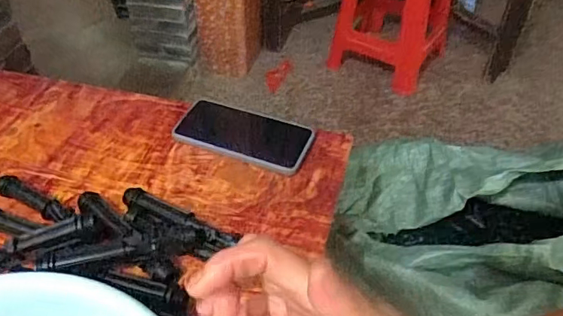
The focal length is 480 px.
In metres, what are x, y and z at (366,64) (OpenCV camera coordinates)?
(0.309, -0.348, 1.795)

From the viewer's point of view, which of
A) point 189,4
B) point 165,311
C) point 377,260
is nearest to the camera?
point 165,311

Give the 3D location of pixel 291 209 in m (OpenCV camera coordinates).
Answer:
(0.009, 0.054, 0.522)

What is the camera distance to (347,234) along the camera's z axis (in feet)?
2.509

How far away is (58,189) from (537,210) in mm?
721

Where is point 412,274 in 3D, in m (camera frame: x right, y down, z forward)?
(0.174, 0.155, 0.674)

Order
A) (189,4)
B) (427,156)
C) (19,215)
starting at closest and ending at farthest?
(19,215) → (427,156) → (189,4)

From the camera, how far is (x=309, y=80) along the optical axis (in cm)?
176.5

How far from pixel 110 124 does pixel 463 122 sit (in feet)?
4.217

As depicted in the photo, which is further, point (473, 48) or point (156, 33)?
point (473, 48)

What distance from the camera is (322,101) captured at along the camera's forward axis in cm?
168.4

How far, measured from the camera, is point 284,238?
49.7 cm

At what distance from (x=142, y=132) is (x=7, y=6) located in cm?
46.5

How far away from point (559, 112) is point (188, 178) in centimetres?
149.9

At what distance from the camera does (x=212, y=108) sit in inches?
23.97

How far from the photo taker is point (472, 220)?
0.841 metres

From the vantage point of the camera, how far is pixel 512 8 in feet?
5.787

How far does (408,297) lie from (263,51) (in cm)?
134.4

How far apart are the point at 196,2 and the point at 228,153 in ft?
3.772

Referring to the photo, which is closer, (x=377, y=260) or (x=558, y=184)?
(x=377, y=260)

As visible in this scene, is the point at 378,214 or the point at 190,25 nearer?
the point at 378,214

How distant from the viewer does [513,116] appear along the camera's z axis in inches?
64.36

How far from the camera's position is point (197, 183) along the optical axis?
0.545 meters
